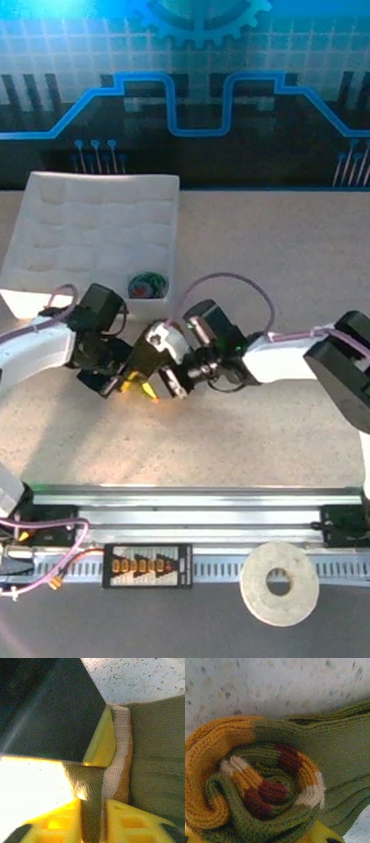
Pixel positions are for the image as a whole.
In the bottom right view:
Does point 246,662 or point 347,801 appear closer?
point 246,662

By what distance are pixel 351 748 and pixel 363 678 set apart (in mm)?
33

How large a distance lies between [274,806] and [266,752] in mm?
21

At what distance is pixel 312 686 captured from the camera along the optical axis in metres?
0.08

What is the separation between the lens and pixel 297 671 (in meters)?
0.07

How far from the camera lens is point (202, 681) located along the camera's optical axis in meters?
0.06

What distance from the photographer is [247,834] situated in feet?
0.20

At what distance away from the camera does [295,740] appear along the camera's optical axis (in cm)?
8.1

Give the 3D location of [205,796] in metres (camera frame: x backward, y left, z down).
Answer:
(-0.067, 0.027, 0.017)

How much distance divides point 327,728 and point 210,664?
2.10 inches

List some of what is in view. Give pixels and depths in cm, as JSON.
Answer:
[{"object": "olive-green sock", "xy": [249, 795], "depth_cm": 6.9}]

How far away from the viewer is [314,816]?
0.07m

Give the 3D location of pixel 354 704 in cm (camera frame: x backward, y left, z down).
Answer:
(-9.0, -3.5, -2.1)

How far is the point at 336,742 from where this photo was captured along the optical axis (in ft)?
0.30

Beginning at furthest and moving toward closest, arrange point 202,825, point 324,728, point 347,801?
1. point 347,801
2. point 324,728
3. point 202,825

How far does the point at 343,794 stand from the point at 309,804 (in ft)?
0.18

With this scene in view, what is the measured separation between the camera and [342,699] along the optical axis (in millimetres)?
88

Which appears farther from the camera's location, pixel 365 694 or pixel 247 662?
pixel 365 694
